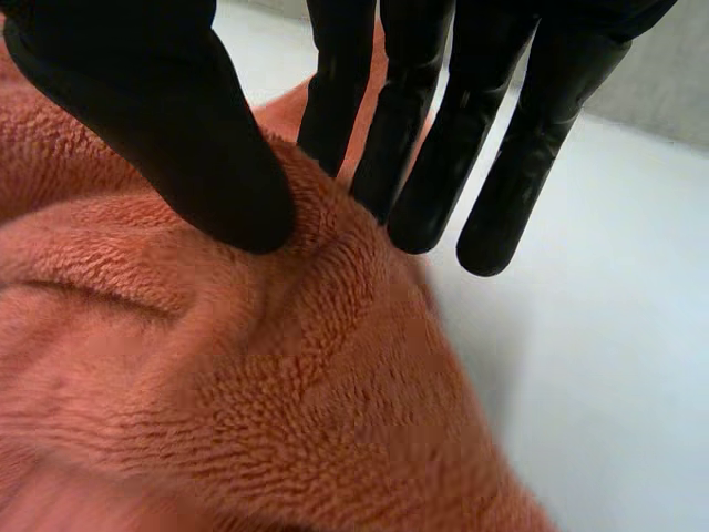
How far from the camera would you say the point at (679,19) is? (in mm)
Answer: 505 millimetres.
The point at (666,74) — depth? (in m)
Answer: 0.533 metres.
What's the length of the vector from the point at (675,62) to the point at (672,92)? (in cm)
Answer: 3.4 centimetres.
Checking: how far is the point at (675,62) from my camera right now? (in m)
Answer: 0.524 metres.
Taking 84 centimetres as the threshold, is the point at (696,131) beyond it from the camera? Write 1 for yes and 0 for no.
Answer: 0
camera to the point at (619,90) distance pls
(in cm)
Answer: 56.4 centimetres.
